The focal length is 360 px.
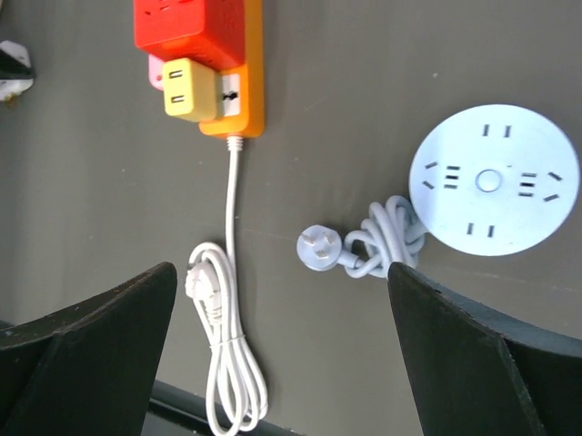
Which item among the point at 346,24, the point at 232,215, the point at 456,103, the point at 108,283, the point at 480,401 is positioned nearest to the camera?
the point at 480,401

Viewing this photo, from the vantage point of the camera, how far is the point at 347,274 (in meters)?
0.304

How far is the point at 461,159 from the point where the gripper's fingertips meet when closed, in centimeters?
16.1

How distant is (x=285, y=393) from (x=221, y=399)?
0.060 metres

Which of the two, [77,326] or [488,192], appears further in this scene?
[488,192]

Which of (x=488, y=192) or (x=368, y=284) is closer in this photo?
(x=488, y=192)

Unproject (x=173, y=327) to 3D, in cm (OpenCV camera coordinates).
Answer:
(-12.5, 11.3, 37.7)

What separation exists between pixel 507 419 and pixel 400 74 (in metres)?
0.262

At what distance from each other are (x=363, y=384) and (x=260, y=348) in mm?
100

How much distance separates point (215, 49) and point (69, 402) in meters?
0.243

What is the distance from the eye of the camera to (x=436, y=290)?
0.109m

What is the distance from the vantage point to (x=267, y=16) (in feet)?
1.029

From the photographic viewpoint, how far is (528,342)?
7.1cm

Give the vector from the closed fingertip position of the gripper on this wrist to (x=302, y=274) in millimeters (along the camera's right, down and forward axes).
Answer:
(14, 28, 170)

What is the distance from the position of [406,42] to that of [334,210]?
0.143 m

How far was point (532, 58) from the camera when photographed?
245 millimetres

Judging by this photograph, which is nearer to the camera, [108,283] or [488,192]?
[488,192]

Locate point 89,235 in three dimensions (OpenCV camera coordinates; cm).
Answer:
(-23.5, 1.7, 41.2)

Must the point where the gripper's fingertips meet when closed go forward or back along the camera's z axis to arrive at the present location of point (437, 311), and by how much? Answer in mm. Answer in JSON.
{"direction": "back", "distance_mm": 49}

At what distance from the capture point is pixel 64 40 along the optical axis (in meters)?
0.404

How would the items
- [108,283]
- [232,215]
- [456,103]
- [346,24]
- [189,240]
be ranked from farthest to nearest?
[108,283] → [189,240] → [232,215] → [346,24] → [456,103]

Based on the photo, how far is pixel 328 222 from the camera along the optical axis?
1.007 ft

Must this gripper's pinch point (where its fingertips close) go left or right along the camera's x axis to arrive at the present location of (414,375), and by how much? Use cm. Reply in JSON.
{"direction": "right", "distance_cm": 4.5}

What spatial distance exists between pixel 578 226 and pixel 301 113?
0.731 ft

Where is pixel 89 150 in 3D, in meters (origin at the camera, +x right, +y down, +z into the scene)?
(-0.229, -0.081, 0.402)

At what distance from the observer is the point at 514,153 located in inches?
9.00

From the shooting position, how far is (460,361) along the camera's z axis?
0.088m
